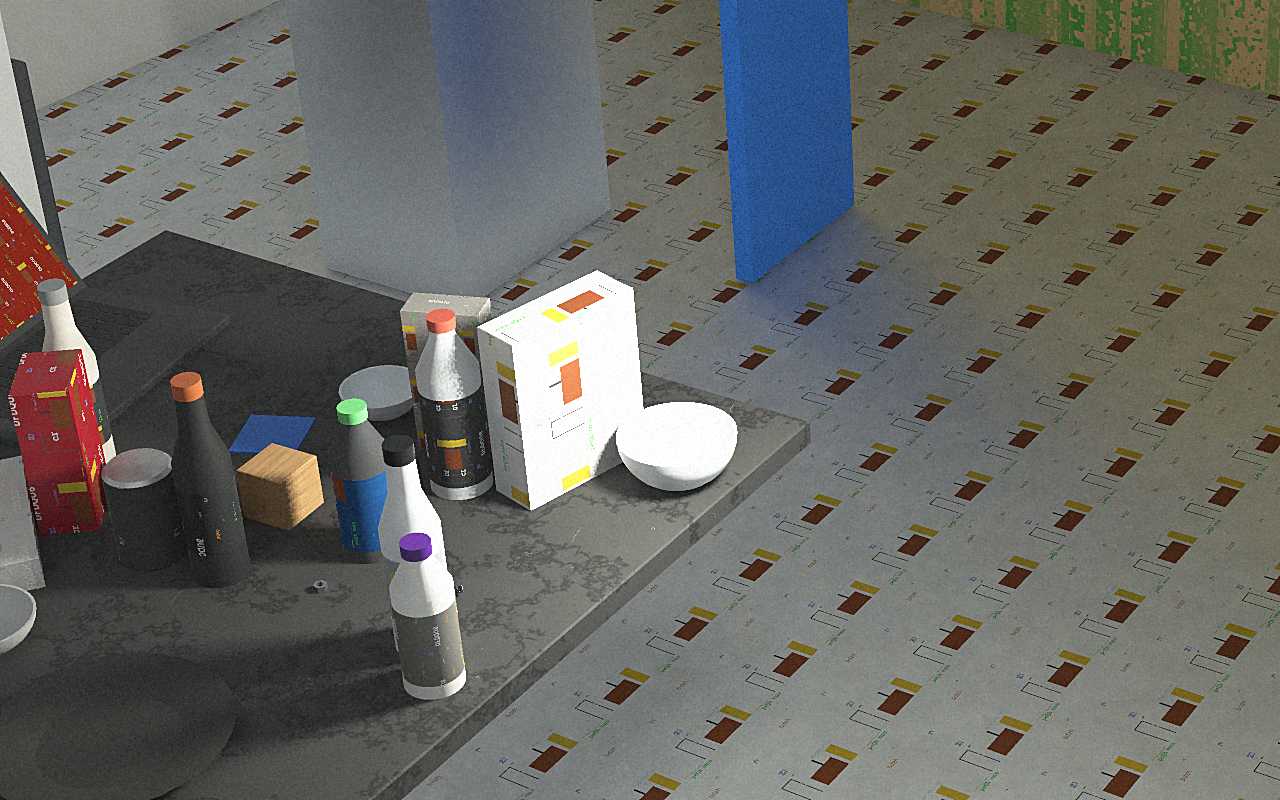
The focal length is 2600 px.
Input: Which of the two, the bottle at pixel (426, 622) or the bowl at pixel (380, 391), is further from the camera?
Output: The bowl.
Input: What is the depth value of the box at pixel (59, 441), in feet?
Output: About 8.9 feet.
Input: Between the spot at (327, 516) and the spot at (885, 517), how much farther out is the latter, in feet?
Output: About 3.8 feet.
